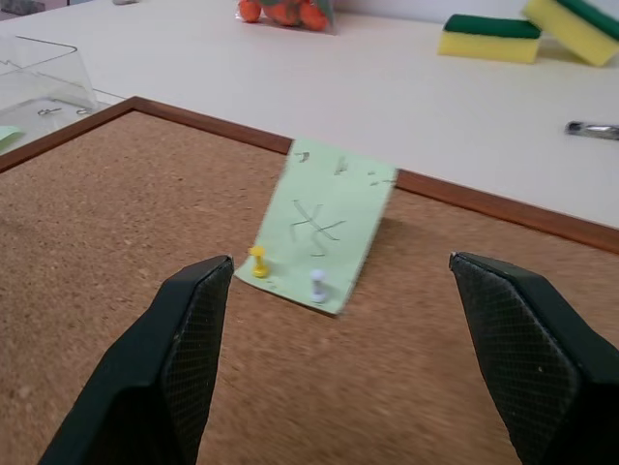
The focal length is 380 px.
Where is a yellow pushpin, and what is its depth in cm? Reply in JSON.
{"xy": [258, 262], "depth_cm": 16.4}
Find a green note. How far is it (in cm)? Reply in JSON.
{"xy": [324, 228], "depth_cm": 17.1}
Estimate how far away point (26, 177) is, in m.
0.233
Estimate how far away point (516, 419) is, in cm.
7.2
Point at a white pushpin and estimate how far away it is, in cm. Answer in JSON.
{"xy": [318, 284], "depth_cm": 16.1}
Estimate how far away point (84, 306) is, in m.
0.157
